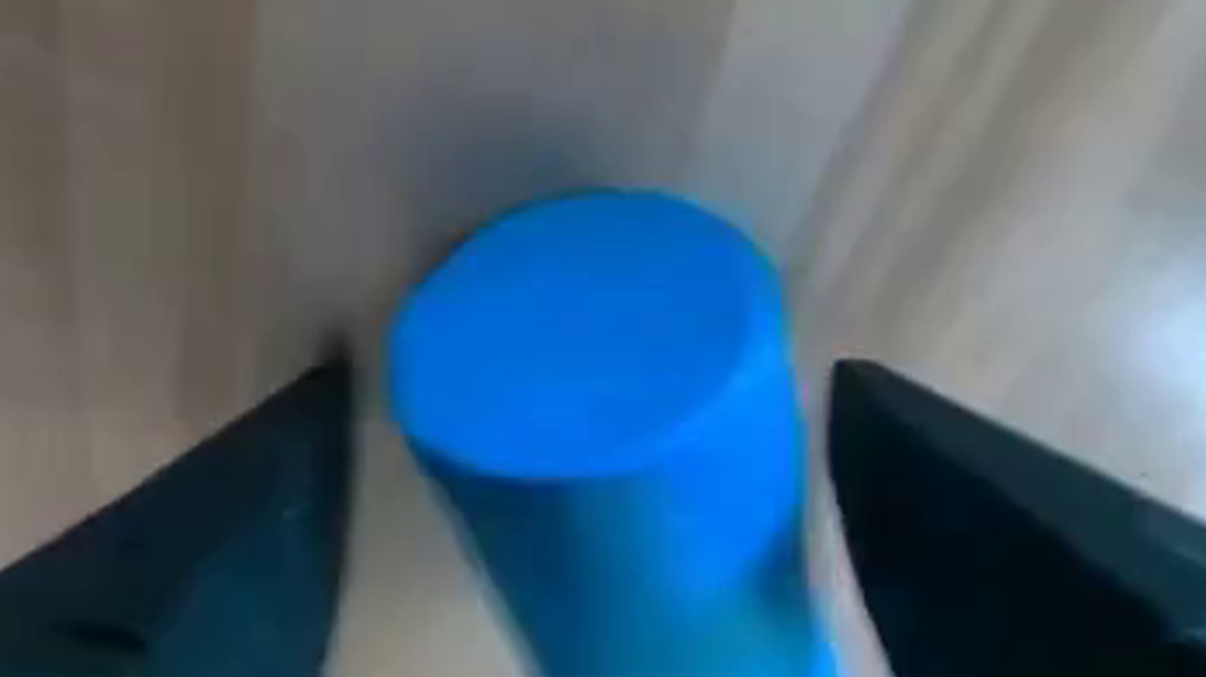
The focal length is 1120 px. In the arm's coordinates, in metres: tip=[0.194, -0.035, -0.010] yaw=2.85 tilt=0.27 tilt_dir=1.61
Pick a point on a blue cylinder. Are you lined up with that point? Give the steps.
Blue cylinder: at (634, 471)
Spot straight below the gripper: (602, 409)
Gap right in the picture: about -0.004 m
Gap up in the picture: about 0.019 m, after correcting for the viewing angle (in raw pixels, the point is below the landing spot)
Picture right, in the arm's axes = (cos(yaw), sin(yaw)) = (cos(2.85), sin(2.85)) = (-0.958, 0.287)
Picture up, in the arm's axes = (-sin(yaw), cos(yaw)) = (-0.287, -0.958)
Move = gap right * picture right + gap up * picture up = -0.004 * (-0.958, 0.287) + 0.019 * (-0.287, -0.958) = (-0.002, -0.019) m
New position = tip + move = (0.194, -0.035) + (-0.002, -0.019) = (0.192, -0.054) m
Length of the move = sqrt((-0.002)^2 + (-0.019)^2) = 0.019 m
Lined up (within 0.02 m)? 0.019 < 0.02, so yes
